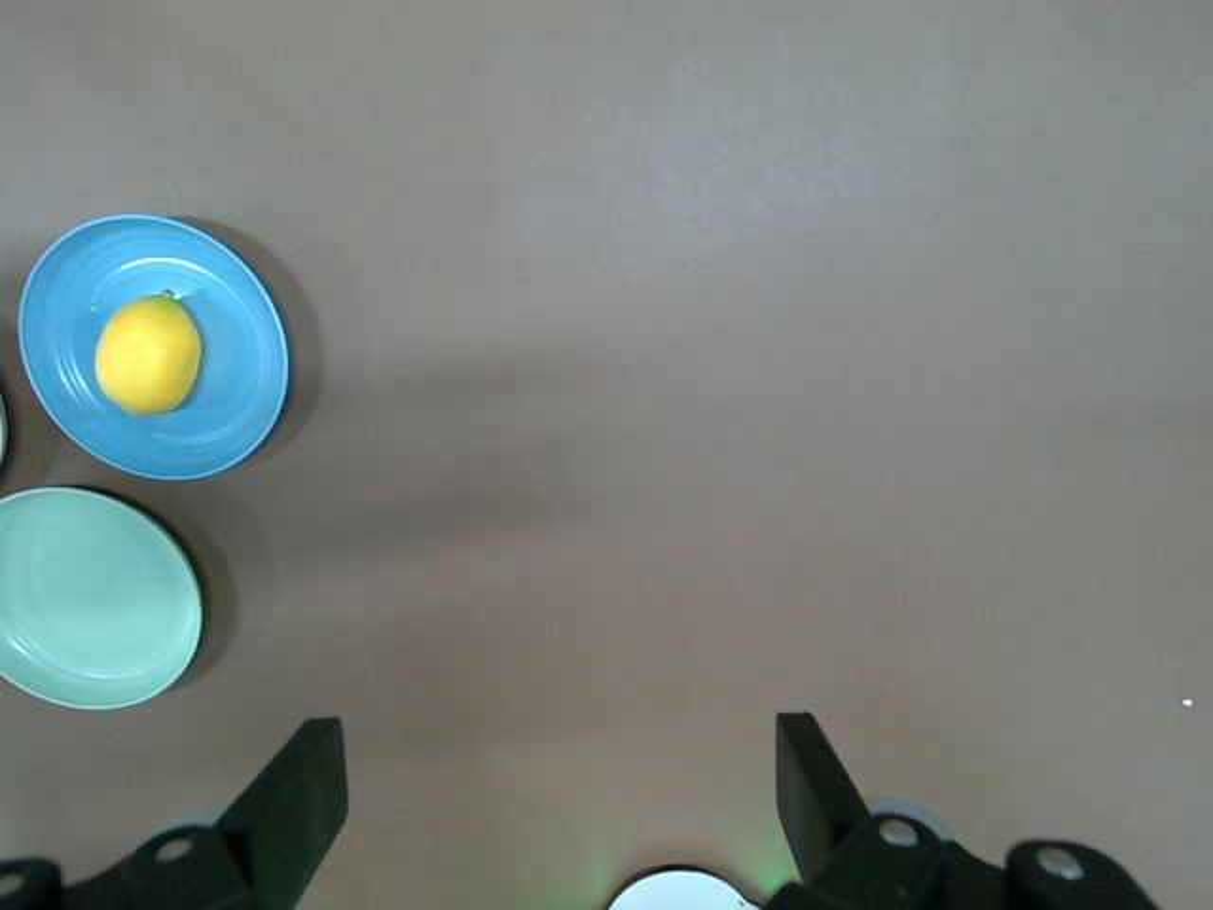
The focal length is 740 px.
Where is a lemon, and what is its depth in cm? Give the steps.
Location: (148, 355)
Endpoints: (148, 296), (148, 414)
Apparent size = 414 − 296 = 118 px
True size ≈ 8.3 cm
Distance = focal length × true size / apparent size = 740 × 8.3 / 118 = 52.1 cm
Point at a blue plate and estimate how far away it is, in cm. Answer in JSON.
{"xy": [237, 408], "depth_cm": 56.8}
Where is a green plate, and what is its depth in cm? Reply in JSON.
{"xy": [84, 596], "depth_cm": 59.9}
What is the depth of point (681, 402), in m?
0.58
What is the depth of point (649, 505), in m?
0.60
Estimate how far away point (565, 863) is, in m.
0.68
